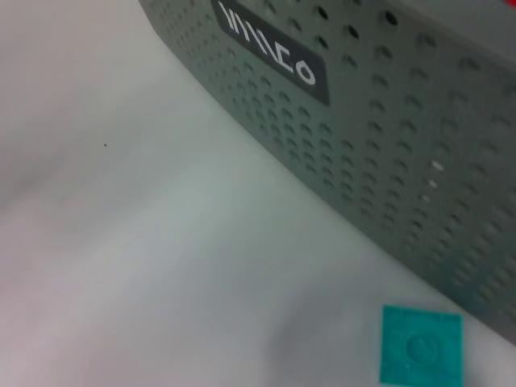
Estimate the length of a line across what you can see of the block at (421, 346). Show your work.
Real size ≈ 3.1 cm
Edge pixels: (381, 345), (463, 348)
Size in the image = sqrt((463 - 381)^2 + (348 - 345)^2) = 82 px
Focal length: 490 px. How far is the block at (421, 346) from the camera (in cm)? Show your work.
Distance = focal length * real size / size in the image = 490 * 3.1 / 82 = 18.5 cm
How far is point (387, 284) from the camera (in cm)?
22.0
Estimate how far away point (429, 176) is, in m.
0.138
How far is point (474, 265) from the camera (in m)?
0.160
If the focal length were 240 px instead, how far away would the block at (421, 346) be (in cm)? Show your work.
Distance = focal length * real size / size in the image = 240 * 3.1 / 82 = 9.1 cm
